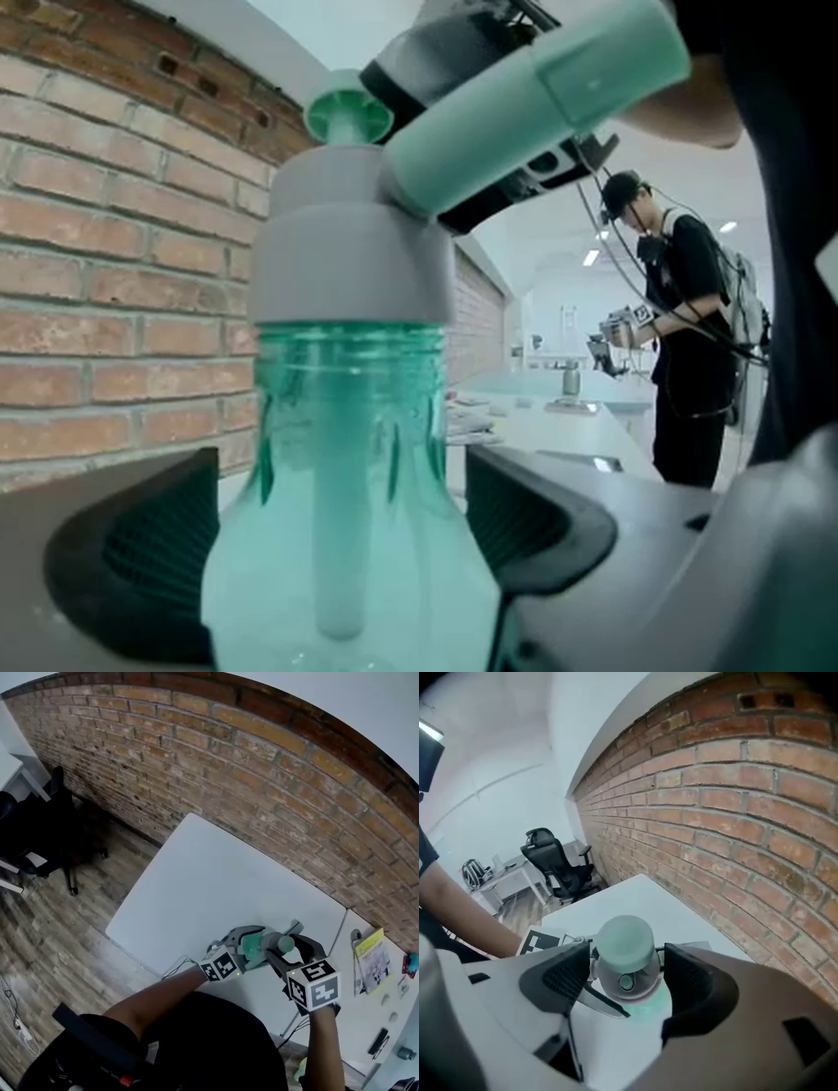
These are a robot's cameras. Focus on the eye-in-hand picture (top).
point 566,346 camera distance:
168.4 inches
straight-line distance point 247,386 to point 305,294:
15.5 inches
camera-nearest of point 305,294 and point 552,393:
Point 305,294
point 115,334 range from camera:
8.4 inches
